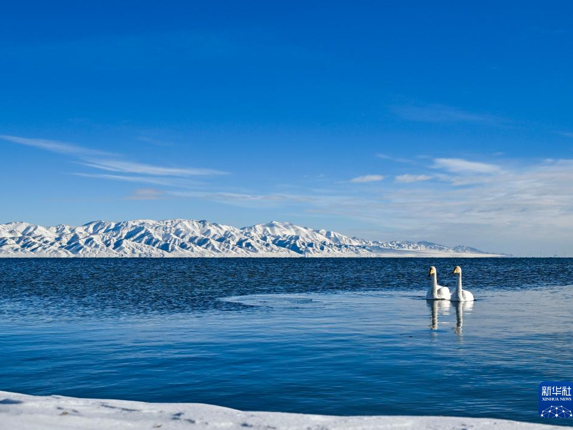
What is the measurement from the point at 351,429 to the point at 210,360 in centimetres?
996

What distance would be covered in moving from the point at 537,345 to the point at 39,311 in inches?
1205

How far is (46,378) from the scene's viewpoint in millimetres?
17552

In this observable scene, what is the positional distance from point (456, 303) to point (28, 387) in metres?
31.8

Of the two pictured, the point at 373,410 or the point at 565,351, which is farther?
the point at 565,351

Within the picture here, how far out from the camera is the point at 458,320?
31.8 meters

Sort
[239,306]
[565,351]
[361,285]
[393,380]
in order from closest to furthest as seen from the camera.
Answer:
[393,380], [565,351], [239,306], [361,285]

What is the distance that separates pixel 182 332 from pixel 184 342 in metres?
3.26

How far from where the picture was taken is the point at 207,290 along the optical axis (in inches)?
2397

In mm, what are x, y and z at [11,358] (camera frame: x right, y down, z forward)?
(-9912, 5181, 20963)

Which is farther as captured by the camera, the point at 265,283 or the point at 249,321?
the point at 265,283

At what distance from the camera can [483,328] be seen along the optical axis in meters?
27.9

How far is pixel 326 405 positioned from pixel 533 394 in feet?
18.0

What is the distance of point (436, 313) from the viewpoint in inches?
1394

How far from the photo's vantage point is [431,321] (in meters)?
31.2

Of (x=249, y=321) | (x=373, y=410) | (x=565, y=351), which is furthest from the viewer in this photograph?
(x=249, y=321)

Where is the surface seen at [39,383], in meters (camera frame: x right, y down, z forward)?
(-7.18, 4.91, 16.93)

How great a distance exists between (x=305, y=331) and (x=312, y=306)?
14.3m

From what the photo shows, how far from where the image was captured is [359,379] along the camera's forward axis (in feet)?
55.9

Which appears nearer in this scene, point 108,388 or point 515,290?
point 108,388

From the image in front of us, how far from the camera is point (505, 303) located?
1688 inches

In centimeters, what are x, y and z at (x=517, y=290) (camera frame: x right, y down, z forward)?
(2323, 765, 5898)

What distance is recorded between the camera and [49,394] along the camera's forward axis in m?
15.6
